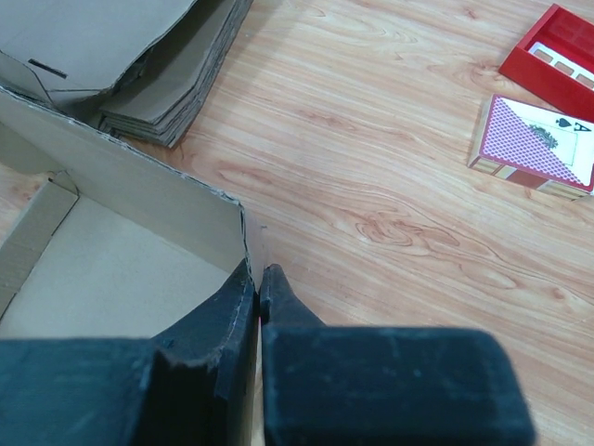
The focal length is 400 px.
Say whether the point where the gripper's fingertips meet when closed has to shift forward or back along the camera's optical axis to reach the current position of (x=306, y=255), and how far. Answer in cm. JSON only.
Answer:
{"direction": "forward", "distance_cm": 16.8}

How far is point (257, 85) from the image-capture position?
1.212 feet

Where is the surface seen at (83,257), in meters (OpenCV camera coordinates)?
(-0.169, 0.028, 0.306)

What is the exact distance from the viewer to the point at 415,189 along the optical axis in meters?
0.338

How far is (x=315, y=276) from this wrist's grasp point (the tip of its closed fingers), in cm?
16.7

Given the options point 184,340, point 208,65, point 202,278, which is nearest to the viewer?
point 184,340

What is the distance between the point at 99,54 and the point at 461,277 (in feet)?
1.108

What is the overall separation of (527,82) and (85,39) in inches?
15.36

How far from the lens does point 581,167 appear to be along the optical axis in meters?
0.326

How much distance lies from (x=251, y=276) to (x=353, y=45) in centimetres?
33.2

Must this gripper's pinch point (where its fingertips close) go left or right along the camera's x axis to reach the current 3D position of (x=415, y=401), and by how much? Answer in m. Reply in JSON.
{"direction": "right", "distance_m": 0.023}

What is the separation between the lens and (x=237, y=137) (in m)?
0.350

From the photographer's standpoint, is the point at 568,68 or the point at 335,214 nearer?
the point at 335,214

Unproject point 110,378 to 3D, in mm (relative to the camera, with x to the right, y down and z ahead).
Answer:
(-15, 13, 32)

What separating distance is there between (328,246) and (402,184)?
84mm

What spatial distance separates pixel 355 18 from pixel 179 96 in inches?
7.91

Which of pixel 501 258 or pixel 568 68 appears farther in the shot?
pixel 568 68

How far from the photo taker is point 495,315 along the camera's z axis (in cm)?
30.6

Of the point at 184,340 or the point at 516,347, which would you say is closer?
the point at 184,340

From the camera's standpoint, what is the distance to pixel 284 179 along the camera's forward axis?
1.110 feet

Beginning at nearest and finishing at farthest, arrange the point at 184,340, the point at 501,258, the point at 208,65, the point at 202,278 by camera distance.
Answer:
the point at 184,340, the point at 202,278, the point at 501,258, the point at 208,65

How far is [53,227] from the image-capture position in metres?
0.308

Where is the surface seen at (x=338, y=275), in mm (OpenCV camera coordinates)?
(32, 41, 313)

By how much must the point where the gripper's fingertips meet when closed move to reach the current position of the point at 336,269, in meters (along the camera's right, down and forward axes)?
(0.044, 0.020, 0.165)

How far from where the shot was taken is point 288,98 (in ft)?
1.199

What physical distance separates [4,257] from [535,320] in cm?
40.2

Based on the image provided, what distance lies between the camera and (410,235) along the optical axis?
12.80 inches
